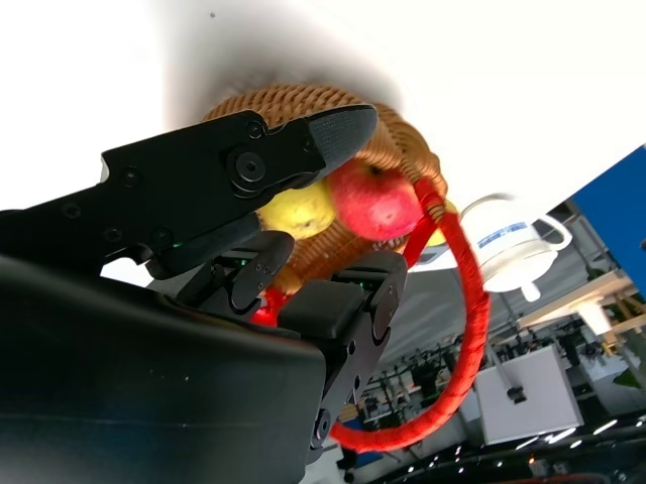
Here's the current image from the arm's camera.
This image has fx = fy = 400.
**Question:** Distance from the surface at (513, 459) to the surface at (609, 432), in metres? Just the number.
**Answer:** 1.087

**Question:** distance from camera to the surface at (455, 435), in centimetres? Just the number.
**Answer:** 430.3

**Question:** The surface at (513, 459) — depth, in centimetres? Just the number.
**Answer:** 418.0

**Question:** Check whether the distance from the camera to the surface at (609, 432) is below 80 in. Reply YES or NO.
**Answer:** NO.

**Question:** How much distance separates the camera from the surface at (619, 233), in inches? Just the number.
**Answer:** 41.2

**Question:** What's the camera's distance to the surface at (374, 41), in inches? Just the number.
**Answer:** 9.9

